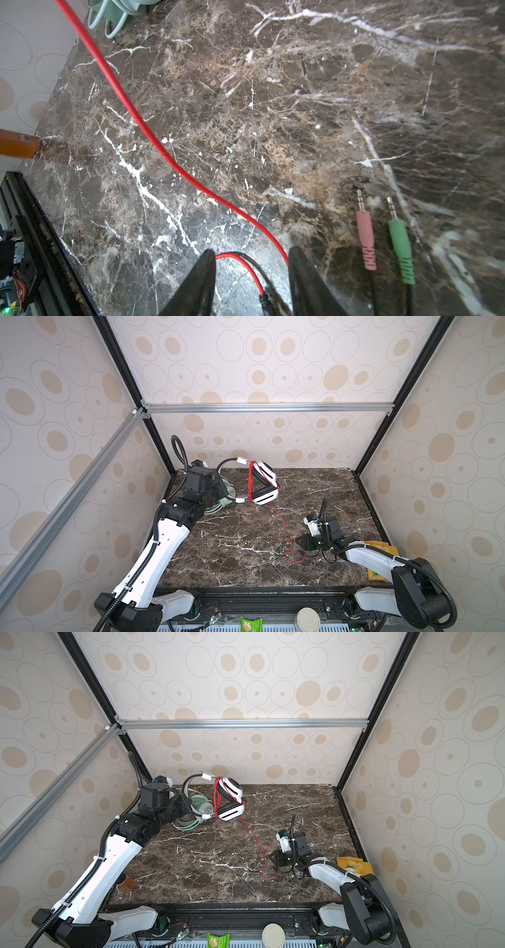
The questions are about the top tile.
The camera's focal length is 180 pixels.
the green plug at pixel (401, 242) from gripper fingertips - 10 centimeters
